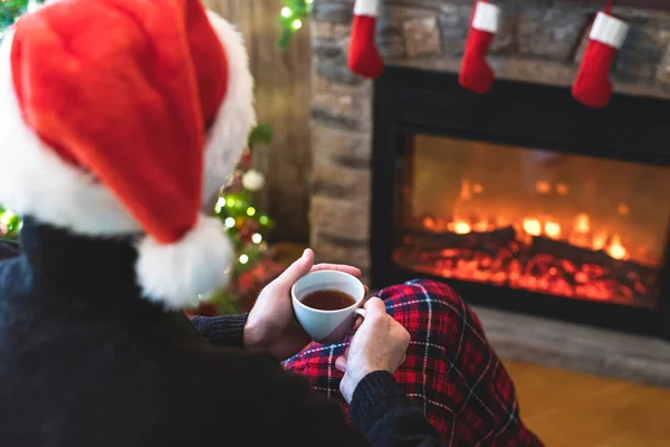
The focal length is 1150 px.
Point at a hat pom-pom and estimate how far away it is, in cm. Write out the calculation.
Position in the image: (185, 265)
Edge pixels: (141, 286), (230, 243)
Size in pixels = √((230 - 141)² + (286 - 243)²) = 99 px
Real size ≈ 9.2 cm
Depth = focal length · real size / size in pixels = 1150 · 9.2 / 99 = 106.9 cm
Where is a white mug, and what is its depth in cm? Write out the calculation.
Position in the image: (327, 319)
Edge pixels: (323, 342), (332, 270)
Size in pixels = √((332 - 323)² + (342 - 270)²) = 73 px
Real size ≈ 8.4 cm
Depth = focal length · real size / size in pixels = 1150 · 8.4 / 73 = 132.3 cm
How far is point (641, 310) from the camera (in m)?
2.262
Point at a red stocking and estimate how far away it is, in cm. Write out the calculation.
Position in the image: (599, 60)
Edge pixels: (587, 105), (611, 16)
Size in pixels = √((611 - 587)² + (105 - 16)²) = 92 px
Real size ≈ 15.5 cm
Depth = focal length · real size / size in pixels = 1150 · 15.5 / 92 = 193.8 cm
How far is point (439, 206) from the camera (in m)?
2.412
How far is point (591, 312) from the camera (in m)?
2.307
